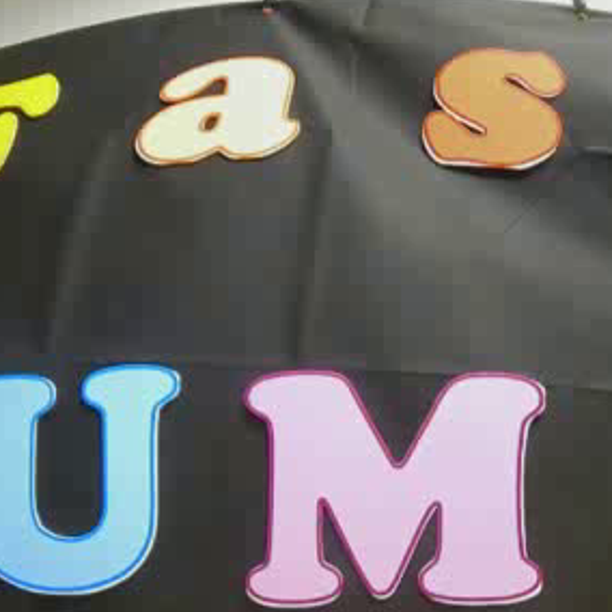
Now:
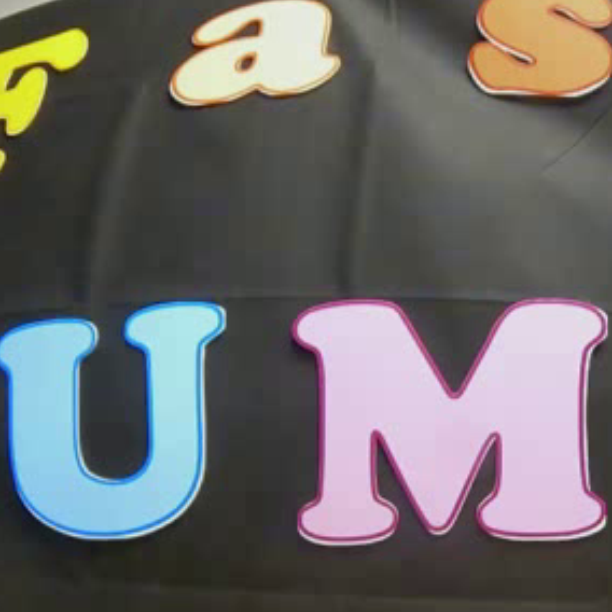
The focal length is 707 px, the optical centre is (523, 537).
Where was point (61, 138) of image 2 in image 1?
[28, 188]
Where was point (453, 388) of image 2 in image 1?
[397, 459]
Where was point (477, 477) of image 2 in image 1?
[418, 544]
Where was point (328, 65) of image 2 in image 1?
[289, 130]
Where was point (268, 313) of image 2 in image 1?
[221, 380]
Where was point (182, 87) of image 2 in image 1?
[147, 144]
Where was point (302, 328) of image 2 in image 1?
[254, 396]
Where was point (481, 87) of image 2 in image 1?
[434, 157]
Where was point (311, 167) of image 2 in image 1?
[268, 233]
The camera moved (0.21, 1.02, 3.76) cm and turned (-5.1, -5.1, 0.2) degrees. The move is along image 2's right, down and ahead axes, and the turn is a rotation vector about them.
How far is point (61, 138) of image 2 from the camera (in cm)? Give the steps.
Match in image 1: (28, 188)
Lens distortion: too large to triangulate
Depth ~ 68.7 cm
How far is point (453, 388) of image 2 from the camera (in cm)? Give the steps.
Match in image 1: (397, 459)
Lens distortion: too large to triangulate
Depth ~ 79.0 cm
